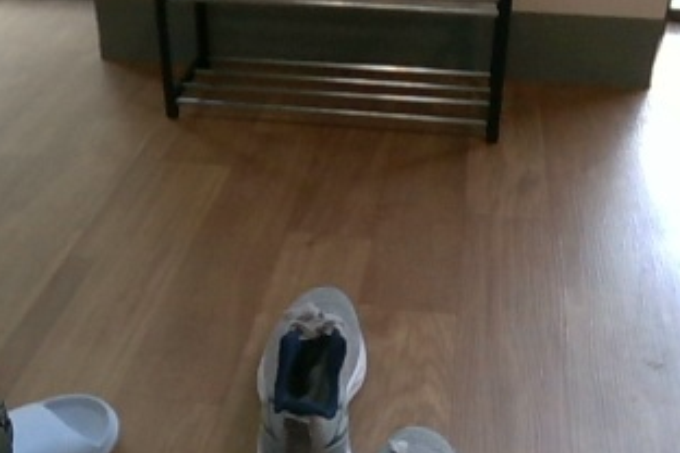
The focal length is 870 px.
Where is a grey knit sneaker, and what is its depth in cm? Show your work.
Location: (312, 366)
Endpoints: (263, 405), (348, 409)
Size in the image = √((348 − 263)² + (409 − 405)²) = 85 px
Actual size ≈ 6.7 cm
Distance = focal length × actual size ÷ size in the image = 870 × 6.7 ÷ 85 = 68.6 cm
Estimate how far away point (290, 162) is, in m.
1.255
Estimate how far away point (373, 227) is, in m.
1.103
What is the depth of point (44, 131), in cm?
134.4
